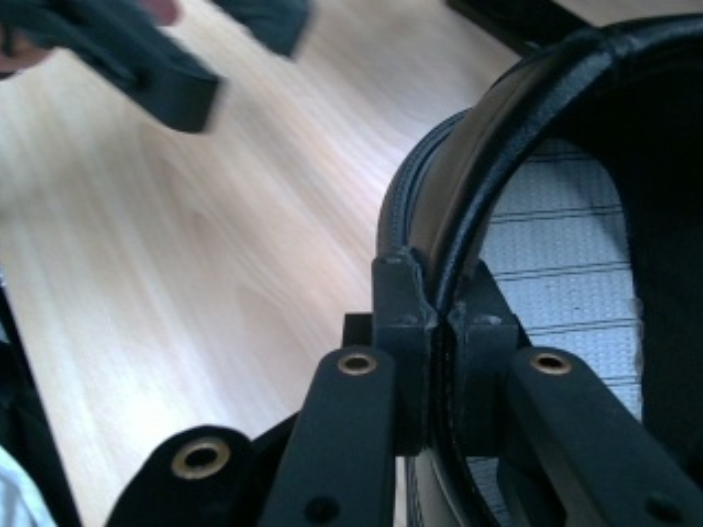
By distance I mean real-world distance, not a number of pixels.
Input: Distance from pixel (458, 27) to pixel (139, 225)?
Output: about 218mm
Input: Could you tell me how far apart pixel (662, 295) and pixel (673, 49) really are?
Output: about 98mm
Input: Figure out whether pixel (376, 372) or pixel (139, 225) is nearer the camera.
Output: pixel (376, 372)
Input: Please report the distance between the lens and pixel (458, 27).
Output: about 266mm
